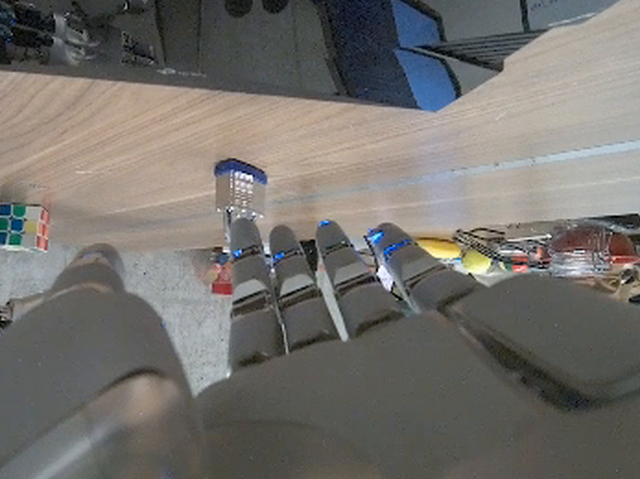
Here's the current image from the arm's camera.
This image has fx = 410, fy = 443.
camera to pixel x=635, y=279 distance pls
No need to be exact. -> Pixel x=635, y=279 sits about 133 cm away.
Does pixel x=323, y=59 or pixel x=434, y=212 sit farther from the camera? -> Pixel x=434, y=212 is more distant.
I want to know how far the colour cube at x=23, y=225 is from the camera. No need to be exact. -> It's roughly 50 cm from the lens.
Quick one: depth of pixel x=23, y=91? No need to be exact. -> The depth is 22 cm.
